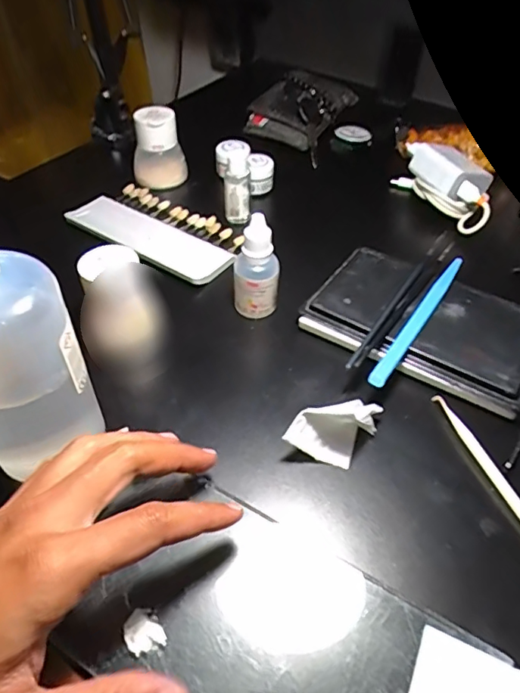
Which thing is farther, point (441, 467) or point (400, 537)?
point (441, 467)

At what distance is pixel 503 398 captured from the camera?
0.323 meters

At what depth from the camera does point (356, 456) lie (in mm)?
310

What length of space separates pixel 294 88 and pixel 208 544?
47.2 cm

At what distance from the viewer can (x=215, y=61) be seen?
0.737 m

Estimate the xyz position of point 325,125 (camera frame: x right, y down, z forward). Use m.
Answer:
(0.069, -0.233, 0.556)

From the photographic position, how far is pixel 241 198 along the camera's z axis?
1.475ft

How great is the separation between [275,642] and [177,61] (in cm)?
78.1

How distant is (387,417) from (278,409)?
0.068 meters

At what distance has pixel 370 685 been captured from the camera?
228 millimetres

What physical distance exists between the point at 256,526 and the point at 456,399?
15.0cm

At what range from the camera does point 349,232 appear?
0.544 metres

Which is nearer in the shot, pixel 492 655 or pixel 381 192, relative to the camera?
pixel 492 655

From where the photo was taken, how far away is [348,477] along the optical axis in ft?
0.989

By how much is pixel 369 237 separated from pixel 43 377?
1.261 ft

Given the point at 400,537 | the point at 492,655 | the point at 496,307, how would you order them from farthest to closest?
1. the point at 496,307
2. the point at 400,537
3. the point at 492,655

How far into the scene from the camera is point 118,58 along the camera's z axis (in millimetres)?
487

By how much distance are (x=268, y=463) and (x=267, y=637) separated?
0.093m

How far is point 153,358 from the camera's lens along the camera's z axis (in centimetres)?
36.1

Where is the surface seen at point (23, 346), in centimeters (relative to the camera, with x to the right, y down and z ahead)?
(-10.3, 0.0, 23.2)

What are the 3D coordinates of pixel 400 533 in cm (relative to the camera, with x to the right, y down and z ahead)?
(7.4, 9.9, 27.9)

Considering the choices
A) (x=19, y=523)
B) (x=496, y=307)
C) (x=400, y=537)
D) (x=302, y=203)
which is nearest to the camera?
(x=19, y=523)
